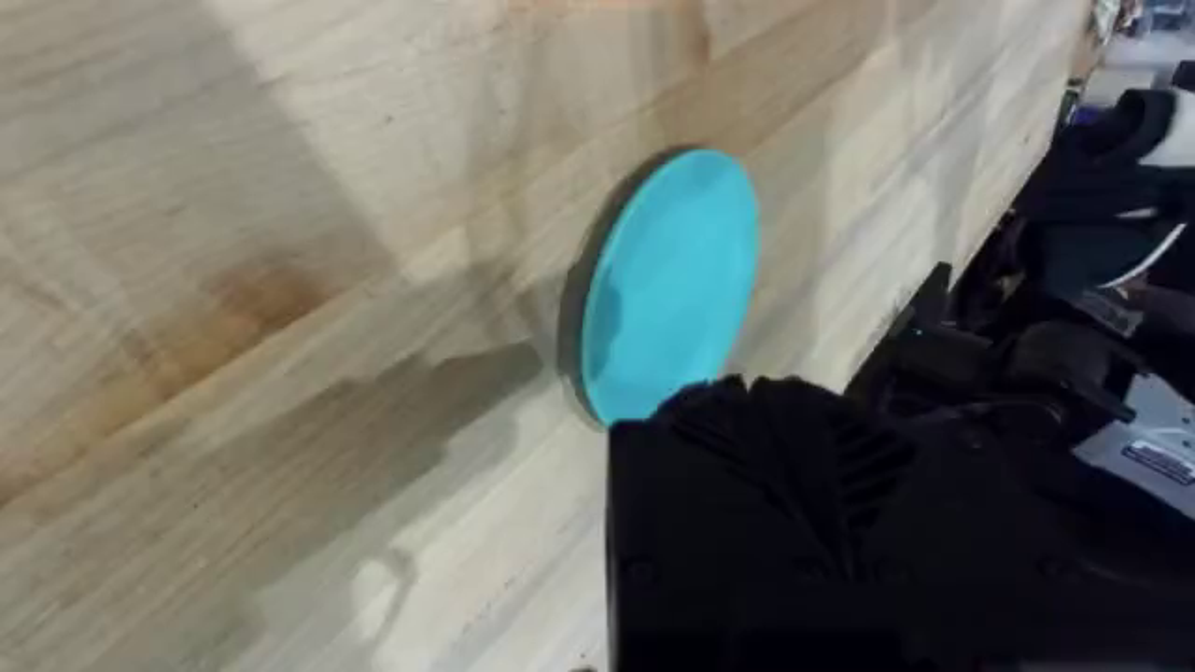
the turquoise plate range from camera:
26.3 cm
